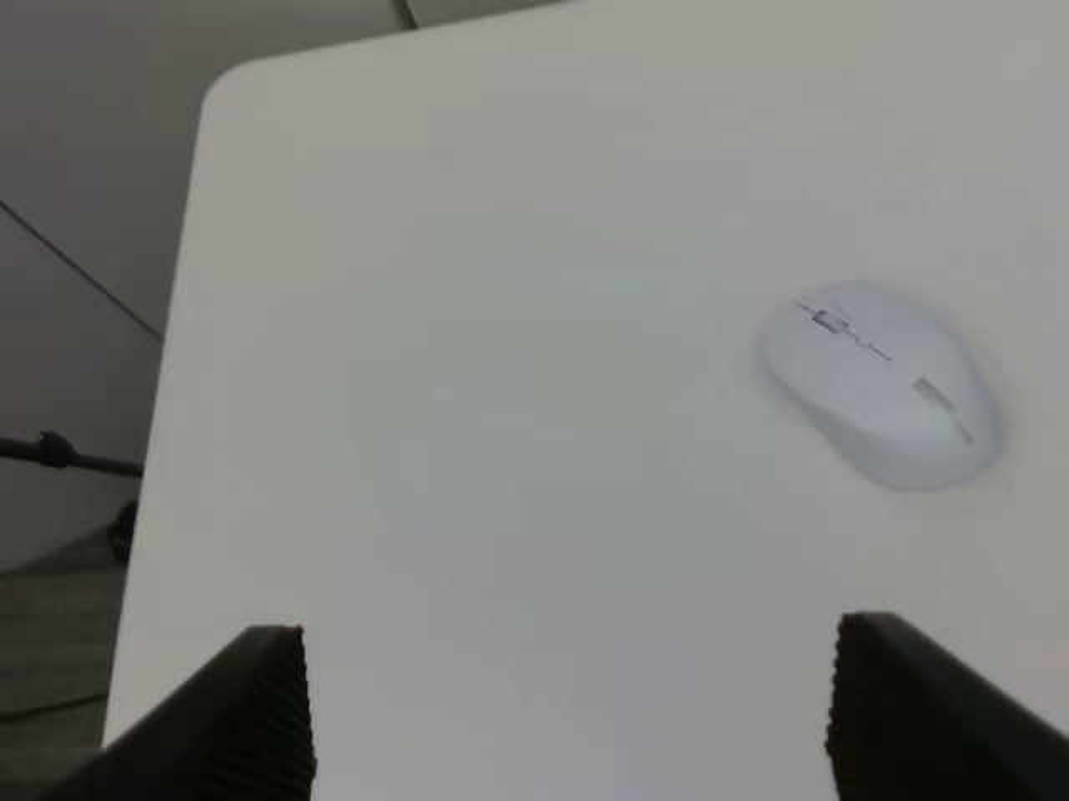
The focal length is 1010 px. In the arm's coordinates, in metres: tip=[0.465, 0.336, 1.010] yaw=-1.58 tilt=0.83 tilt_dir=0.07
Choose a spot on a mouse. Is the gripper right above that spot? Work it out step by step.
Mouse: at (882, 384)
Going straight down, the gripper lands at: (616, 797)
Offset right in the image: about 0.109 m
Offset up in the image: about 0.146 m
Image right, in the arm's axes = (cos(yaw), sin(yaw)) = (cos(-1.58), sin(-1.58)) = (-0.009, -1.000)
Image up, in the arm's axes = (-sin(yaw), cos(yaw)) = (1.000, -0.009)
Move = offset right * image right + offset up * image up = 0.109 * (-0.009, -1.000) + 0.146 * (1.000, -0.009) = (0.145, -0.110) m
New position = tip + move = (0.465, 0.336) + (0.145, -0.110) = (0.610, 0.226) m
Length of the move = sqrt(0.145^2 + (-0.110)^2) = 0.182 m
Lined up (within 0.02 m)? 0.182 >= 0.02, so no
